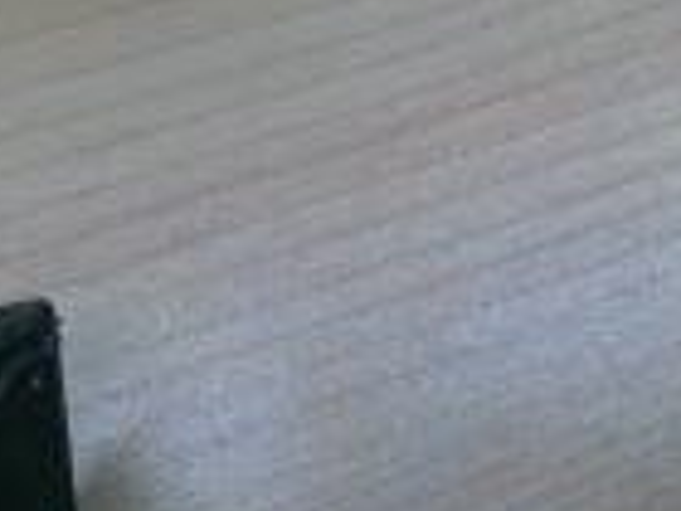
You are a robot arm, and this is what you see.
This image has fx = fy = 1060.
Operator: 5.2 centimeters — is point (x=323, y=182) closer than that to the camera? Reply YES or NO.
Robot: NO.
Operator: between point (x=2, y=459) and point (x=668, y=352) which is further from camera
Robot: point (x=668, y=352)
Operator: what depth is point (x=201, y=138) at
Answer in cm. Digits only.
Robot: 13.0
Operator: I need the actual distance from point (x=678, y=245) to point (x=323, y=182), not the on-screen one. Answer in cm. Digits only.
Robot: 4.2
